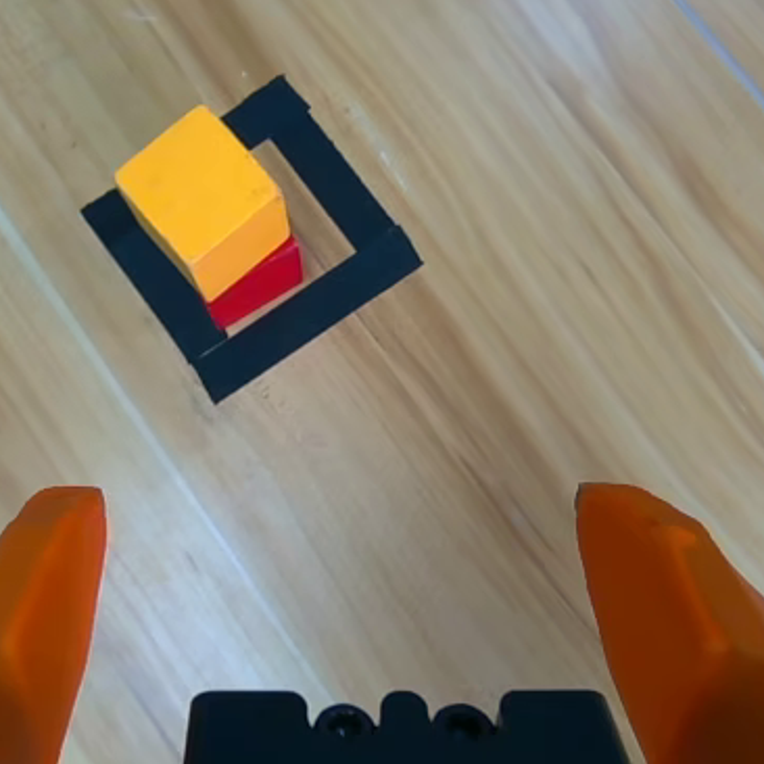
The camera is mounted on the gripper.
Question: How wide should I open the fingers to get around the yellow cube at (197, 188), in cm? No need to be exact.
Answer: 5 centimeters.

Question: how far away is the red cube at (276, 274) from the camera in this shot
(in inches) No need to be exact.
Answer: 12 inches.

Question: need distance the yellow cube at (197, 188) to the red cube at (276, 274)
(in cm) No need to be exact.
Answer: 6 centimeters.

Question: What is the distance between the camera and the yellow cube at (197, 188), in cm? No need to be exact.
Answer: 26 centimeters.

